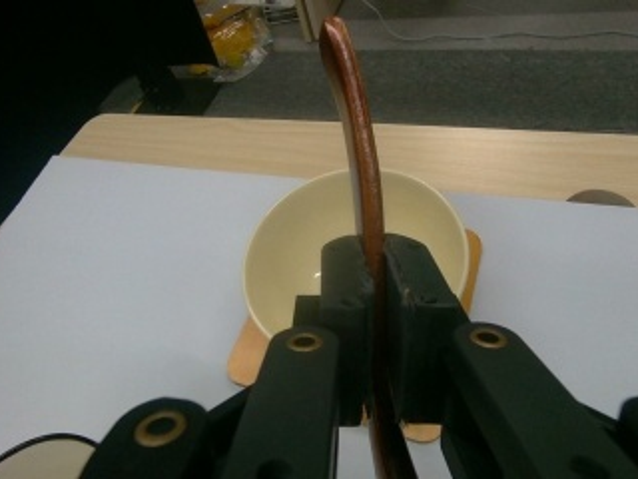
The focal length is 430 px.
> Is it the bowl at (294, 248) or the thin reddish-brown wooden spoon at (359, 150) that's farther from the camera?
the bowl
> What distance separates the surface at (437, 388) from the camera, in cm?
roughly 7.7 cm
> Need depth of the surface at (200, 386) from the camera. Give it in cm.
roughly 28.1 cm
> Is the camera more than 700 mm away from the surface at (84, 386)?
nope
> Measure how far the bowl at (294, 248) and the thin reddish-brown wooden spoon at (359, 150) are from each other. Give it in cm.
roughly 18.0 cm
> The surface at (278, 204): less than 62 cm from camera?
yep
